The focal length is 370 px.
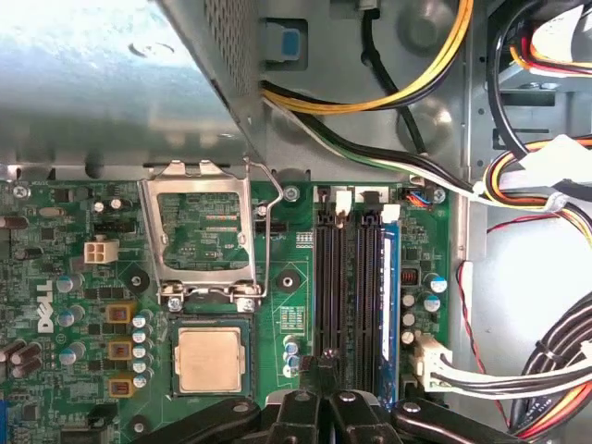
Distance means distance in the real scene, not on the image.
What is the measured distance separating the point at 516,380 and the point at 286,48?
182 millimetres

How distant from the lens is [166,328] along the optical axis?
182 mm

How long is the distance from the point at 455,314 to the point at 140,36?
193 millimetres

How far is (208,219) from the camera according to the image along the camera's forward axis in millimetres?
182

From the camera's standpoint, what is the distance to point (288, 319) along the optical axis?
0.604ft

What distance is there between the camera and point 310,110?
0.16 m

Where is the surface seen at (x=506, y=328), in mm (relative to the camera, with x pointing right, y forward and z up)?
(118, 202, -57)

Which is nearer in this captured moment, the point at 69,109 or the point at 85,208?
the point at 69,109

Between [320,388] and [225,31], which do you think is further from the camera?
[320,388]

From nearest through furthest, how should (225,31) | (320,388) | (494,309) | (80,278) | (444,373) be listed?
(225,31), (320,388), (444,373), (80,278), (494,309)

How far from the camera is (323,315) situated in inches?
7.02

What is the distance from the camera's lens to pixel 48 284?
0.18m

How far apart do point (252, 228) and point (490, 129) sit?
0.429 feet

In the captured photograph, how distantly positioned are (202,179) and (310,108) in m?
0.06

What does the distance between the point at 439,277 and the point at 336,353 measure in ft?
0.20

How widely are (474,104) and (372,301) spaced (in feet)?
0.37

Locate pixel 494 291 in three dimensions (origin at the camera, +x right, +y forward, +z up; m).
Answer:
(0.110, 0.200, -0.036)

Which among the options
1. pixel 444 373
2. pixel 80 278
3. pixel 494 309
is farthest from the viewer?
pixel 494 309

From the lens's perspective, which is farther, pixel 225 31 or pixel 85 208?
pixel 85 208

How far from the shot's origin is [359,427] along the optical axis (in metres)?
0.09

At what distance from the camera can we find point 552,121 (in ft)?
0.61

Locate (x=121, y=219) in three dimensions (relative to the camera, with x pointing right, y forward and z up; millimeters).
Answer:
(-85, 180, 4)

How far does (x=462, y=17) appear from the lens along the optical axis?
12.0cm
